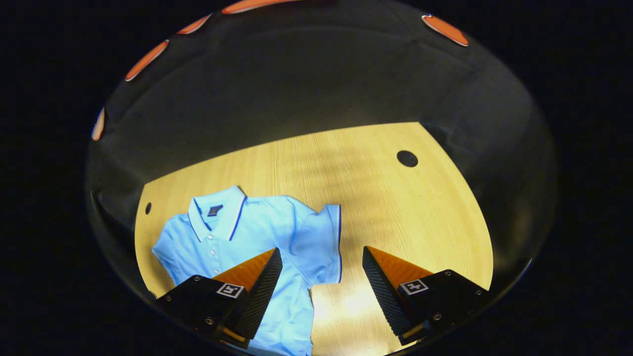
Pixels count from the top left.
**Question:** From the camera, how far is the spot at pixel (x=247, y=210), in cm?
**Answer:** 28.5

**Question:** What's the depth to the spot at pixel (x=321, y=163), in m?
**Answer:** 0.350

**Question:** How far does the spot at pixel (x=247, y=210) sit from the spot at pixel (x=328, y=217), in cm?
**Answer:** 15.8

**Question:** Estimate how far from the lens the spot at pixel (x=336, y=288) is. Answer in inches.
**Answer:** 7.7

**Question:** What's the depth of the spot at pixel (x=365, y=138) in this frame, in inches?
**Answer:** 15.1

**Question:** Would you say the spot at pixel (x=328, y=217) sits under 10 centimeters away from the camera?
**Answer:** No

